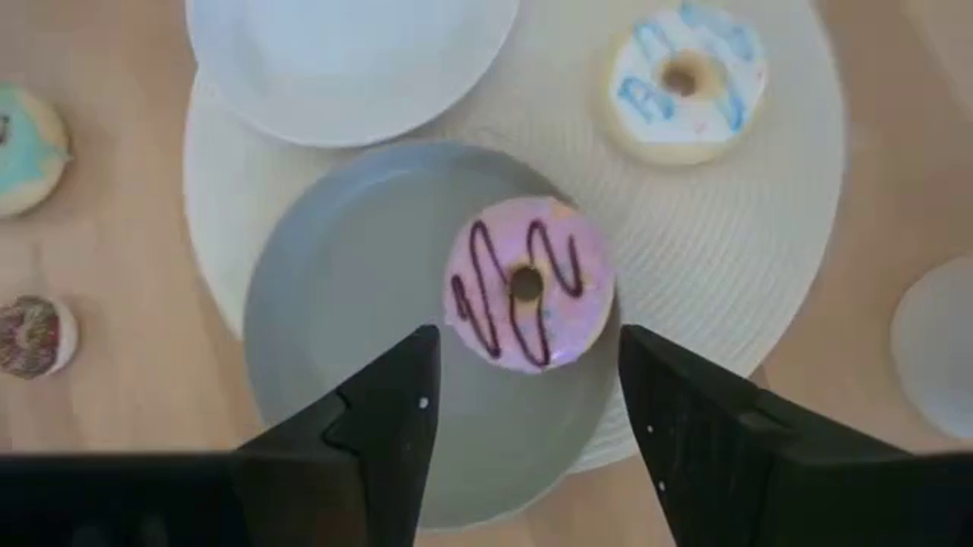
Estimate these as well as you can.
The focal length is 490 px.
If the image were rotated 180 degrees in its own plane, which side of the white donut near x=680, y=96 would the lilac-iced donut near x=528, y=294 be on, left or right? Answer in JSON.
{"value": "right"}
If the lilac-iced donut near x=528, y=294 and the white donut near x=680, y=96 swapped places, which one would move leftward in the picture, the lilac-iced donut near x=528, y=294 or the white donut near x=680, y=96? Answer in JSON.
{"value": "the white donut"}
